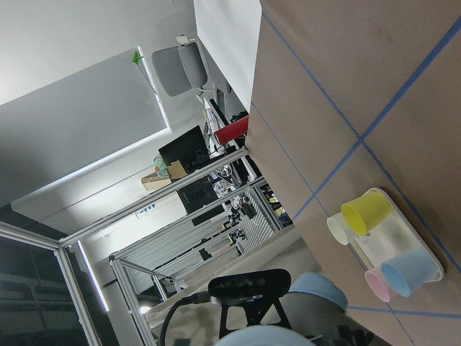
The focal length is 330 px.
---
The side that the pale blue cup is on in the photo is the right.
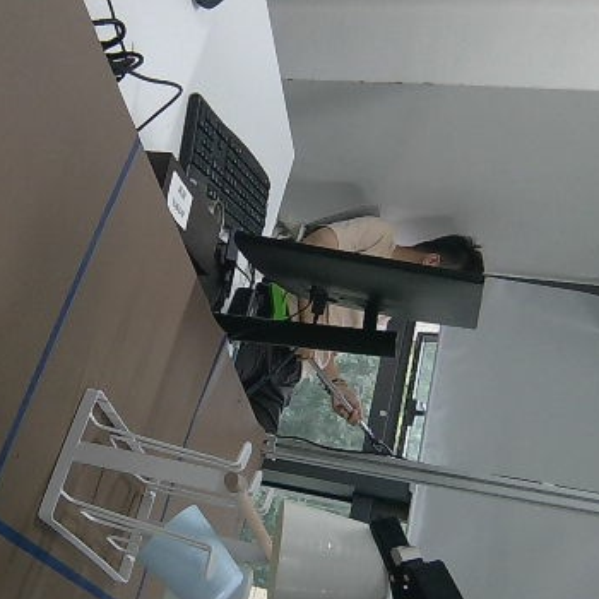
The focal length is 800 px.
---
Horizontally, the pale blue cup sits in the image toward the left.
